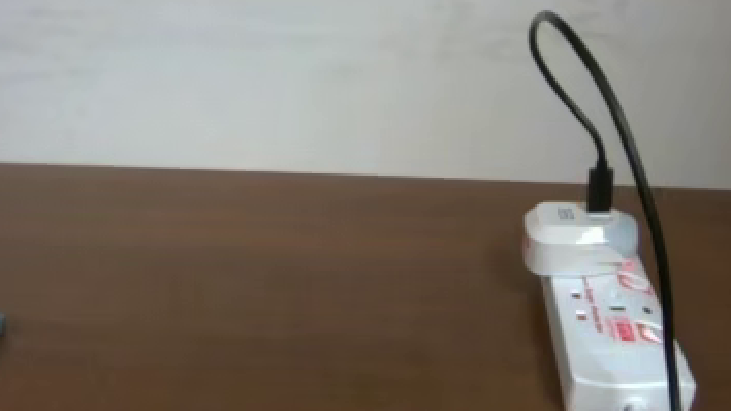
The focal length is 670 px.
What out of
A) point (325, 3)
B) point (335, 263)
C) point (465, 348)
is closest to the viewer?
point (465, 348)

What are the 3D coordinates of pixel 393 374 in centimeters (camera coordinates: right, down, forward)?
(1.6, 9.6, 37.5)

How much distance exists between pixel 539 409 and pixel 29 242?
0.404m

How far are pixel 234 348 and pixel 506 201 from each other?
284 mm

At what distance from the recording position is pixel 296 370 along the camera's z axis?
380 mm

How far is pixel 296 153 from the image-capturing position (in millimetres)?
633

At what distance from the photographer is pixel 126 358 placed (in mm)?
392

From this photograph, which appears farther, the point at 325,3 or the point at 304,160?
the point at 304,160

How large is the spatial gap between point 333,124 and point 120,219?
0.202 m

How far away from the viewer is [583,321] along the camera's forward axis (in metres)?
0.375

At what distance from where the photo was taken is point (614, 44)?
55.8cm

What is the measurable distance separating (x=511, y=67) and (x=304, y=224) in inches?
8.67

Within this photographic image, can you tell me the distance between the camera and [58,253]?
51.0cm

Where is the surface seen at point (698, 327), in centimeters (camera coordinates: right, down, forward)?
(20.9, 7.6, 41.3)

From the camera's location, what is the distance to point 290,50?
1.946ft

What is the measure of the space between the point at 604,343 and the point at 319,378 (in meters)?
0.157

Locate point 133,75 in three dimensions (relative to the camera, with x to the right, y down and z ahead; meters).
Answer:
(-0.211, -0.118, 0.619)

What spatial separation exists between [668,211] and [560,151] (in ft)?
0.343

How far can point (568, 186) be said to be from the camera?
1.982 ft

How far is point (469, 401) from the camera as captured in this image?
0.355 meters

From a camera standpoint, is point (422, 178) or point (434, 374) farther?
point (422, 178)

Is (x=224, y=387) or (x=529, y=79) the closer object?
(x=224, y=387)

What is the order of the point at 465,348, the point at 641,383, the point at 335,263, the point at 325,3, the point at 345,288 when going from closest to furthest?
the point at 641,383 < the point at 465,348 < the point at 345,288 < the point at 335,263 < the point at 325,3
